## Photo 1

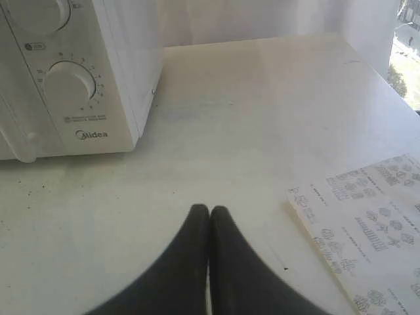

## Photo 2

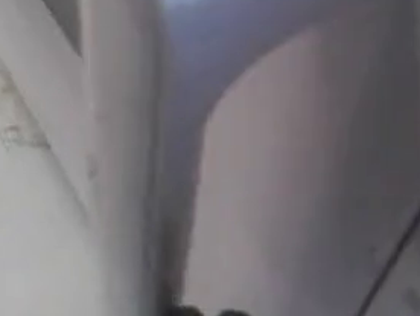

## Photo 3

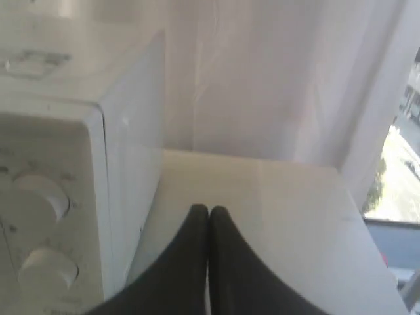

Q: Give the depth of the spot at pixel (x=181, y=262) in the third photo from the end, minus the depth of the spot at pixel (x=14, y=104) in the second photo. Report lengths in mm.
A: -263mm.
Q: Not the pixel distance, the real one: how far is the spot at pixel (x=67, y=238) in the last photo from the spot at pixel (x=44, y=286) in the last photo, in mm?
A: 79mm.
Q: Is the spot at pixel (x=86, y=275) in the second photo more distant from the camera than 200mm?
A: Yes.
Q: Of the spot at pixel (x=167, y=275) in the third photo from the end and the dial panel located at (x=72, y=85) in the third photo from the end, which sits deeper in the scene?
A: The dial panel located at (x=72, y=85) in the third photo from the end.
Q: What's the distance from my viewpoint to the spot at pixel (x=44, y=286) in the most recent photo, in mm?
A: 321mm.
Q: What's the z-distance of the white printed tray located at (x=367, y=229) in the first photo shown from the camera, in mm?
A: 305mm.
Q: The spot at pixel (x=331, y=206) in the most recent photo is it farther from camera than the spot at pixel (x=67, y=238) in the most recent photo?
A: Yes.
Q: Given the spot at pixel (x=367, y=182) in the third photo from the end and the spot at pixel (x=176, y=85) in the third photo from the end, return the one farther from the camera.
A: The spot at pixel (x=176, y=85) in the third photo from the end.
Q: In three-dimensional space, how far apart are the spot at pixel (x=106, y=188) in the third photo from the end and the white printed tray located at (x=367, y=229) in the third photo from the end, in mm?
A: 283mm.
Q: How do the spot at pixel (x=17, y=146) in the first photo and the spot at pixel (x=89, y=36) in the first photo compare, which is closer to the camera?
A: The spot at pixel (x=89, y=36) in the first photo.
